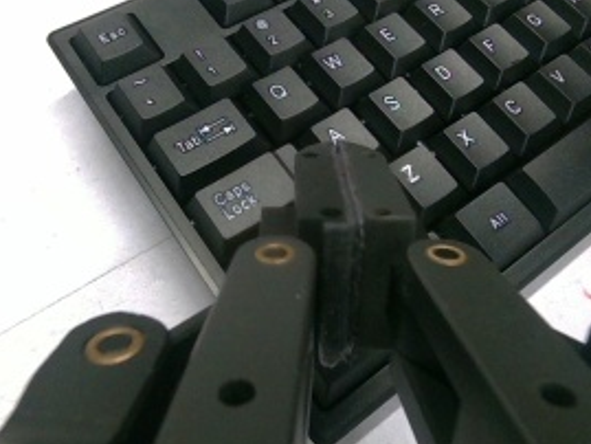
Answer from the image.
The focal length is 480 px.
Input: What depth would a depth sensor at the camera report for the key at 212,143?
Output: The z-distance from the camera to the key at 212,143 is 115 mm.
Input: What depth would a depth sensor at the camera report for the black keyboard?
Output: The z-distance from the camera to the black keyboard is 135 mm.
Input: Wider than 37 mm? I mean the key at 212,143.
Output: nope
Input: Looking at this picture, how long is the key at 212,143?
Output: The true length of the key at 212,143, not its pixel size, is 24 mm.
